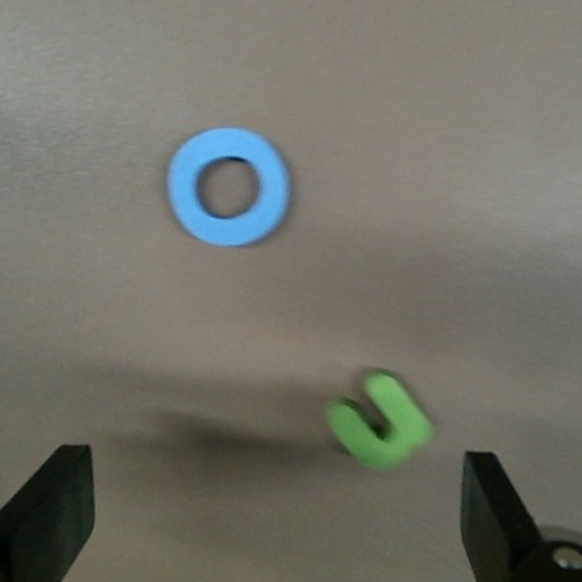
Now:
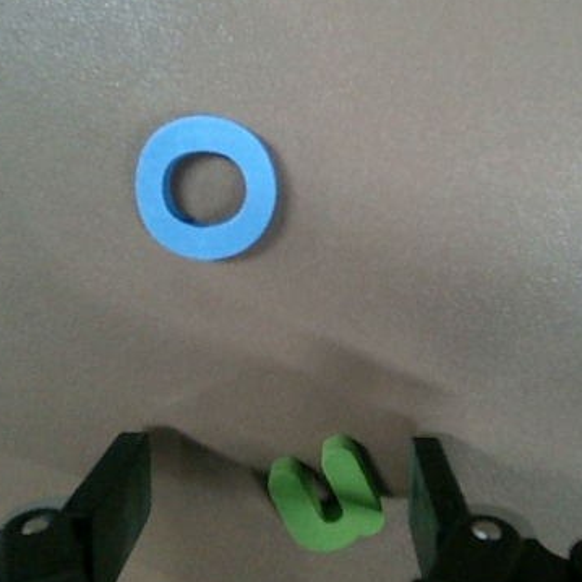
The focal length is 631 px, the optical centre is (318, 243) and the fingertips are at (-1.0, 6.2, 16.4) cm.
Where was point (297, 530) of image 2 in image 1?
[358, 452]
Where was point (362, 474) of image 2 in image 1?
[404, 392]
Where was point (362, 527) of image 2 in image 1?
[416, 438]
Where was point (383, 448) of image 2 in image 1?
[423, 379]
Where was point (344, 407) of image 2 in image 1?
[380, 345]
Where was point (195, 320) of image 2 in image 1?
[233, 298]
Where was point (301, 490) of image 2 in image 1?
[354, 417]
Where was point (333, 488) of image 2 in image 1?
[382, 411]
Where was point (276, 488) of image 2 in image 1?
[331, 420]
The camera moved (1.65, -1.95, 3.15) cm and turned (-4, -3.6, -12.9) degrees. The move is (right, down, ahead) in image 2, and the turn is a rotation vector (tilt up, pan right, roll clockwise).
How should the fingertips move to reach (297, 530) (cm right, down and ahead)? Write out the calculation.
Match in image 1: (358, 452)
Lens distortion: small
With the camera's turn undone = (358, 452) rotated by (4, 3.6, 12.9) degrees = (354, 413)
Parallax in y = 413 - 530 = -117 px
Pixels from centre = 413 - 243 = 170 px
Depth = (focal length · move down - pixels from centre · move ahead) / parallax = (631 · (-1.95) - 170 · 3.15) / (-117) = (-1230.45 - 535.5) / (-117) = -1765.95 / (-117) = 15.1 cm
Right of the camera = (x - centre x) · depth / focal length = (297 - 318) · 15.1 / 631 = -0.5 cm
Down from the camera = (y - centre y) · depth / focal length = (530 - 243) · 15.1 / 631 = 6.9 cm
Offset = (right, down, depth) - fingertips = (-0.5, 6.9, 15.1) - (-1.0, 6.2, 16.4) = (0.5, 0.7, -1.3) cm
Would closing now pinch that exact spot? yes
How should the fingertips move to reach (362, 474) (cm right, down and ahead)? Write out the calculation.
Match in image 1: (404, 392)
Lens distortion: small
With the camera's turn undone = (404, 392) rotated by (4, 3.6, 12.9) degrees = (412, 367)
Parallax in y = 367 - 474 = -107 px
Pixels from centre = 367 - 243 = 124 px
Depth = (focal length · move down - pixels from centre · move ahead) / parallax = (631 · (-1.95) - 124 · 3.15) / (-107) = (-1230.45 - 390.6) / (-107) = -1621.05 / (-107) = 15.2 cm
Right of the camera = (x - centre x) · depth / focal length = (362 - 318) · 15.2 / 631 = 1.1 cm
Down from the camera = (y - centre y) · depth / focal length = (474 - 243) · 15.2 / 631 = 5.6 cm
Offset = (right, down, depth) - fingertips = (1.1, 5.6, 15.2) - (-1.0, 6.2, 16.4) = (2.1, -0.6, -1.2) cm
Would closing now pinch that exact spot? maybe
